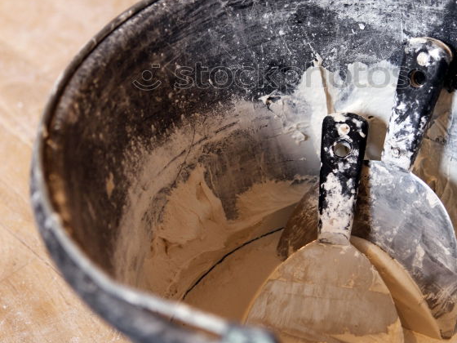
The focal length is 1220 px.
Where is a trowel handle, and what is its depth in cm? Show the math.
Position in the image: (415, 99)
Edge pixels: (396, 164), (432, 38)
Apparent size = √((432 - 396)² + (164 - 38)²) = 131 px
True size ≈ 8.5 cm
Depth = focal length × true size / apparent size = 1220 × 8.5 / 131 = 79.2 cm
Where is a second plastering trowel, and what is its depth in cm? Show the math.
Position in the image: (402, 193)
Edge pixels: (410, 39), (441, 336)
Apparent size = √((441 - 410)² + (336 - 39)²) = 299 px
True size ≈ 19.7 cm
Depth = focal length × true size / apparent size = 1220 × 19.7 / 299 = 80.4 cm
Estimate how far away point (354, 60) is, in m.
0.84
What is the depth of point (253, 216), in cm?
86.6
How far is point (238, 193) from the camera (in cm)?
85.3
